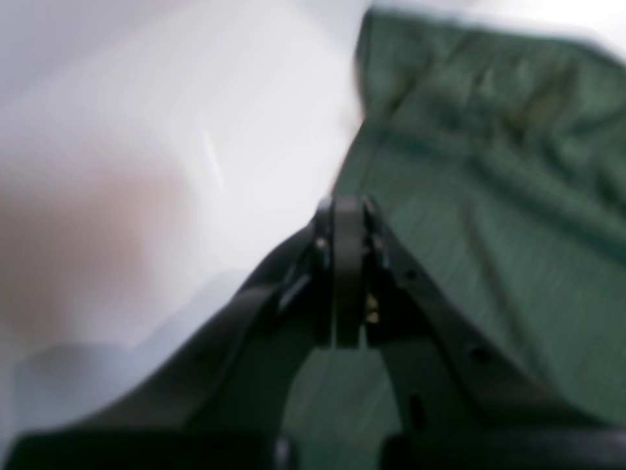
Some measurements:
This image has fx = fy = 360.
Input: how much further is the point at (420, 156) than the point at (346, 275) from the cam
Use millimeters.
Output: 132
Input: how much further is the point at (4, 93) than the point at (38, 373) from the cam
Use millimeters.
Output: 35
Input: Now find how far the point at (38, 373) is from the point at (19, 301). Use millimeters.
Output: 40
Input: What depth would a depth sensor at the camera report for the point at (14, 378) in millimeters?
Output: 196
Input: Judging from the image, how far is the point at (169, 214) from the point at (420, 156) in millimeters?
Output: 160
